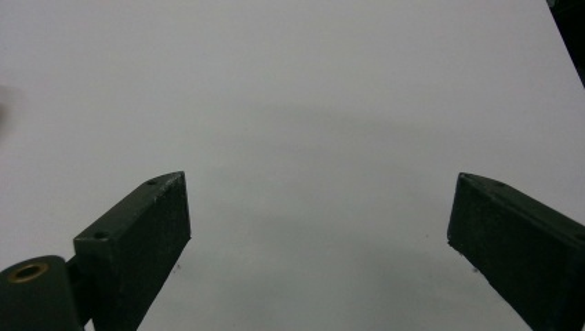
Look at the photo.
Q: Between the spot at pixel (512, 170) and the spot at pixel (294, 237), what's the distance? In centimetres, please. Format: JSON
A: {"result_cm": 11}
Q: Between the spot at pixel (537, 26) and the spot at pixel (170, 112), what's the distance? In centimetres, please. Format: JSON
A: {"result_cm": 26}
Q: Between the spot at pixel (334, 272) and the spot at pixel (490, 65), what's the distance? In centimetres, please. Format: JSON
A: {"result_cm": 17}
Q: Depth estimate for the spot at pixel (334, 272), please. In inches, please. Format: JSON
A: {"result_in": 5}
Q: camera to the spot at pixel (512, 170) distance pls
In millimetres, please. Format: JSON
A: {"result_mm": 148}
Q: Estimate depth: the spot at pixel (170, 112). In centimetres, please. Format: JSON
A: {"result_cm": 17}
